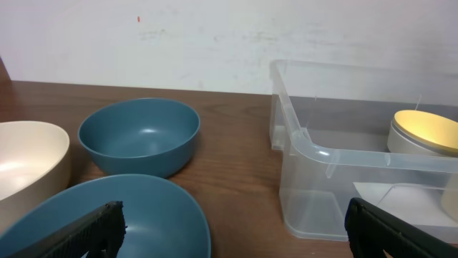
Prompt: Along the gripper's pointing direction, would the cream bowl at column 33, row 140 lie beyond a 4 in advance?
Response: yes

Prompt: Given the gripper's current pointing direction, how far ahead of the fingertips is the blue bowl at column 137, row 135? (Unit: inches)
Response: 11.3 in

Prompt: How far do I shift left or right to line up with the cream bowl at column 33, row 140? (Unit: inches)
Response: 10.9 in left

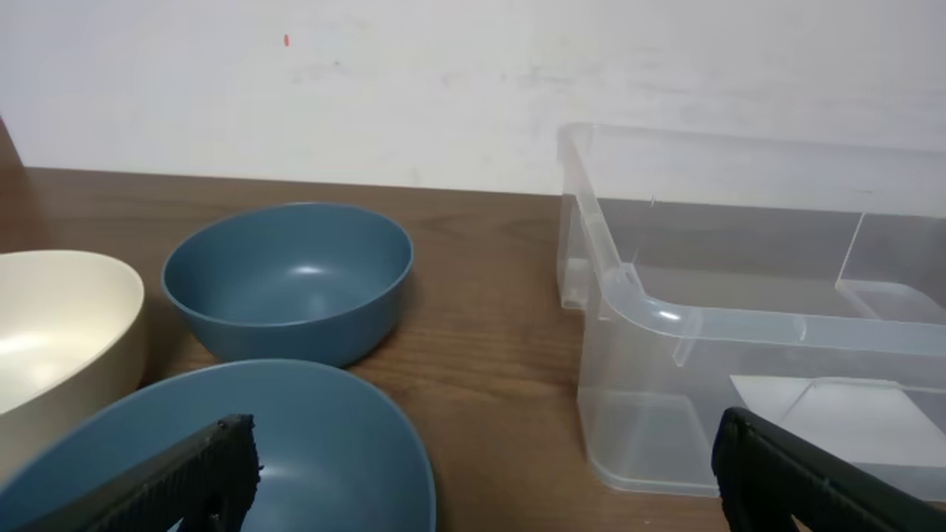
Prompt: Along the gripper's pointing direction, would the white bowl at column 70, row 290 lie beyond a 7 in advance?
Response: yes

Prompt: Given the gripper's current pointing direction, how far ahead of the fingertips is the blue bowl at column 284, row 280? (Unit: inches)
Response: 11.2 in

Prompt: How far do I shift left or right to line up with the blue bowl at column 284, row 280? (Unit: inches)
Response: 6.3 in left

